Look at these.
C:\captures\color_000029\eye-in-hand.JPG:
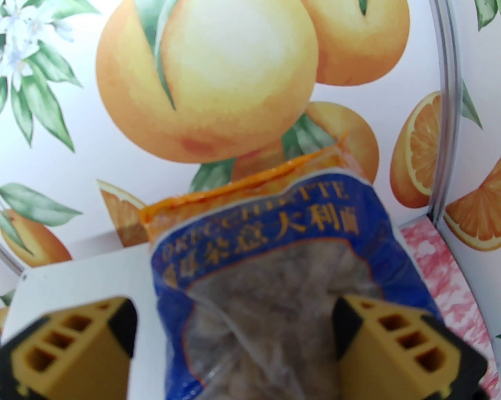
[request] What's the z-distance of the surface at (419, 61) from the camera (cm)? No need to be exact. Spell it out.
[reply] Twenty-nine centimetres
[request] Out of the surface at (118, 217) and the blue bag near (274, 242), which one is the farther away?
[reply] The surface at (118, 217)
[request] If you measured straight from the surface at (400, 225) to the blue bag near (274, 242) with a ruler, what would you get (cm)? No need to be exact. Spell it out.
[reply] Fifty-five centimetres
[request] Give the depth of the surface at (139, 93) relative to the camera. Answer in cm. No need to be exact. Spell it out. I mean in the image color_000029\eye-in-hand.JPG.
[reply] Thirty-three centimetres
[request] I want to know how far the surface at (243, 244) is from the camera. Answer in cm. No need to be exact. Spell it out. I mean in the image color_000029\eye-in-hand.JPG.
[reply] Thirteen centimetres
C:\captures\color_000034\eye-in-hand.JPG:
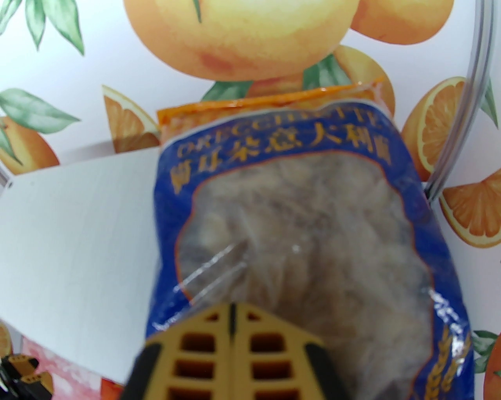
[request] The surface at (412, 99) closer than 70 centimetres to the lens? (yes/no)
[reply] Yes
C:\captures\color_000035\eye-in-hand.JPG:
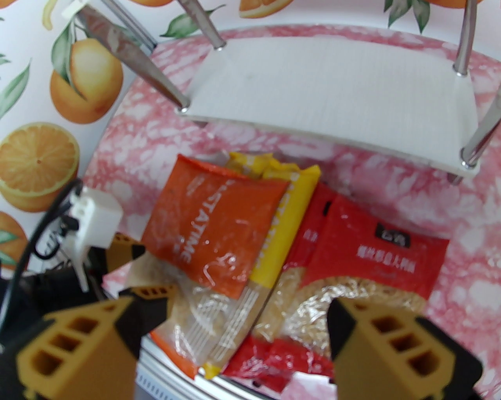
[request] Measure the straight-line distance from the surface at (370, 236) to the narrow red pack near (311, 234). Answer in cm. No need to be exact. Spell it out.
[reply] Seven centimetres
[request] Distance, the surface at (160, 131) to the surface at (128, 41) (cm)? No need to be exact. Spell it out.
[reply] Twenty-six centimetres
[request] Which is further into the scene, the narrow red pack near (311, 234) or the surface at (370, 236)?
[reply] The narrow red pack near (311, 234)
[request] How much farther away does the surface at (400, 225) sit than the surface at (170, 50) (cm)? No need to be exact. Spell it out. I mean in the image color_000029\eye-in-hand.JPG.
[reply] Twenty-three centimetres
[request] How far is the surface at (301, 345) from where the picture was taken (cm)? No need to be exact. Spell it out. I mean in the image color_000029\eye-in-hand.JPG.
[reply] Nine centimetres
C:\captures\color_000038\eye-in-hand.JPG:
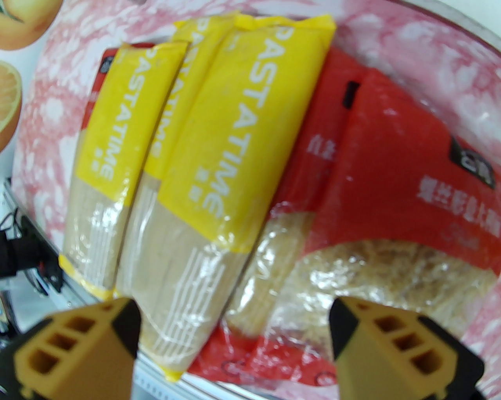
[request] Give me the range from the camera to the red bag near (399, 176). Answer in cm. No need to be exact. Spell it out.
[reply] Twelve centimetres
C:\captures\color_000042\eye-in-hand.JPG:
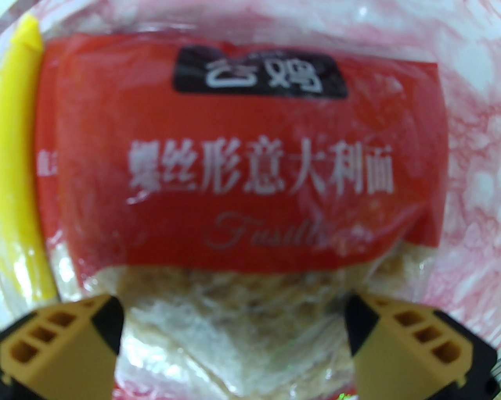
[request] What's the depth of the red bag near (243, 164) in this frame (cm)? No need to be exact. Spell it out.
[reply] Seven centimetres
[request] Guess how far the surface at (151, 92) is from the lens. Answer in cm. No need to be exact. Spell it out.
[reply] Seven centimetres
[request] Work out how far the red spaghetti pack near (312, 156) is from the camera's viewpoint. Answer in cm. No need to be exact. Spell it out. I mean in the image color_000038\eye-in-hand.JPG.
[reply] Fifteen centimetres
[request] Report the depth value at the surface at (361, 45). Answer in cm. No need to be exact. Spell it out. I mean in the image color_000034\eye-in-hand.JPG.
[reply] Twenty-nine centimetres
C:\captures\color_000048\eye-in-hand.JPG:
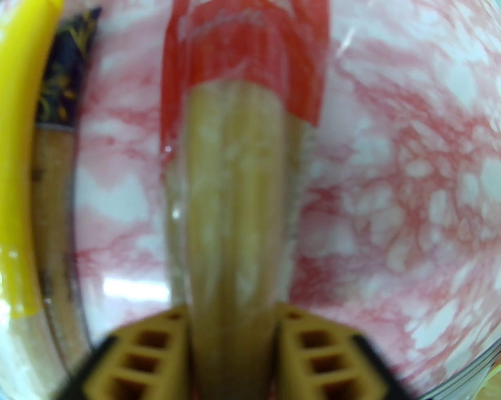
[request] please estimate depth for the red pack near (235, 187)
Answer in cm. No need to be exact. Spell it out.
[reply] Seven centimetres
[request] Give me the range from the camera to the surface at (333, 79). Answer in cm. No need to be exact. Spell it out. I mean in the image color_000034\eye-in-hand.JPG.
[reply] Thirty-four centimetres
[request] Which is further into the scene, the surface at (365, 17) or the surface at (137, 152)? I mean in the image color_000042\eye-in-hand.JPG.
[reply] The surface at (365, 17)
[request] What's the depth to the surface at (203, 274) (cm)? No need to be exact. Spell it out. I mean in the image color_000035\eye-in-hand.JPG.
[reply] Thirty centimetres
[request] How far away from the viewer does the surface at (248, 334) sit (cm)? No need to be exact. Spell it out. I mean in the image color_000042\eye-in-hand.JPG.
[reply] Eight centimetres
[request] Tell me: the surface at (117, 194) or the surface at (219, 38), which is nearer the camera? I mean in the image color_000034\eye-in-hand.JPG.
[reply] The surface at (117, 194)
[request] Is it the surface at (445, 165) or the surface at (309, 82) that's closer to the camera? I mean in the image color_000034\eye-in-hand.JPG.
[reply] The surface at (309, 82)
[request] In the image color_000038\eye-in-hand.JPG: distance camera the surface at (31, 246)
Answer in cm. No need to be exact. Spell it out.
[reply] Thirty-four centimetres
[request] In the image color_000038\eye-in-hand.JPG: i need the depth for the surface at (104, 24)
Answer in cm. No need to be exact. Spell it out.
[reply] Thirty centimetres
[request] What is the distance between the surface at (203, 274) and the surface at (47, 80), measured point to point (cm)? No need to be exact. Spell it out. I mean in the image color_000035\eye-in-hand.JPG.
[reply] Seventy centimetres
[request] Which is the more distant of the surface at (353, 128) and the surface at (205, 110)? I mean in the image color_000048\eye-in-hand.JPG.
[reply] The surface at (353, 128)
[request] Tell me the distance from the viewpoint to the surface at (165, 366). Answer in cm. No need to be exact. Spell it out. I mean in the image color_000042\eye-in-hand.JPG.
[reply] Ten centimetres
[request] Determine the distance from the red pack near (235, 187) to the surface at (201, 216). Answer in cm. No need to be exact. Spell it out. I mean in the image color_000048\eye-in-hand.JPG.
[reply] One centimetre
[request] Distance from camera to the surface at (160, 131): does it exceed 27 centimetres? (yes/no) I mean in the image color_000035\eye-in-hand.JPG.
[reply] Yes
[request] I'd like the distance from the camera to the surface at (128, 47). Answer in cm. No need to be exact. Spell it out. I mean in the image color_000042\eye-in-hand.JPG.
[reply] Seven centimetres
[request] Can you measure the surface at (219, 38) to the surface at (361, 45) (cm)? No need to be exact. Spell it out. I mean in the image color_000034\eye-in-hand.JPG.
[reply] Twenty centimetres
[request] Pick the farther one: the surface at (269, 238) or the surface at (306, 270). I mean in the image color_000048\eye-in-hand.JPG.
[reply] The surface at (306, 270)
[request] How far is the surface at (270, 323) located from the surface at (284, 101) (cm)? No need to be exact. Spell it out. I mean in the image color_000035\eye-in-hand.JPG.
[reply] Thirty centimetres
